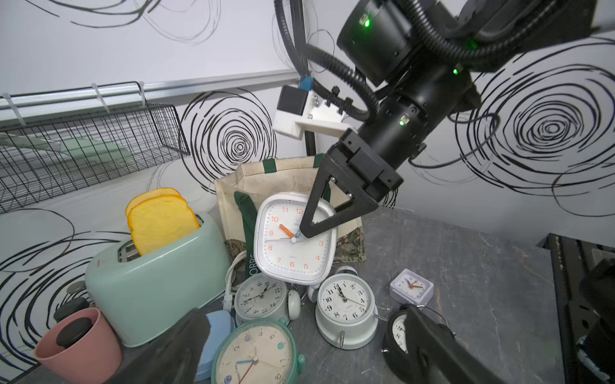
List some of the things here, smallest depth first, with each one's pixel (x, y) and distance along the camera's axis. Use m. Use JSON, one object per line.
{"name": "blue plastic object", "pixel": [306, 83], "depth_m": 0.228}
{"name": "white round alarm clock", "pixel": [282, 252], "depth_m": 0.249}
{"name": "green round alarm clock", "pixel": [264, 351], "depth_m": 0.333}
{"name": "pink cup", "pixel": [95, 358], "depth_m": 0.345}
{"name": "white round alarm clock", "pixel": [346, 311], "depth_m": 0.375}
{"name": "mint green toaster", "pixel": [141, 297], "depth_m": 0.377}
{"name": "blue plastic object", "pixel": [222, 324], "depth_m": 0.389}
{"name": "yellow bread slice", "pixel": [155, 223], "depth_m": 0.405}
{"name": "yellow bread slice", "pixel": [140, 198], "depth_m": 0.414}
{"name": "white round alarm clock", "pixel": [261, 296], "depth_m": 0.423}

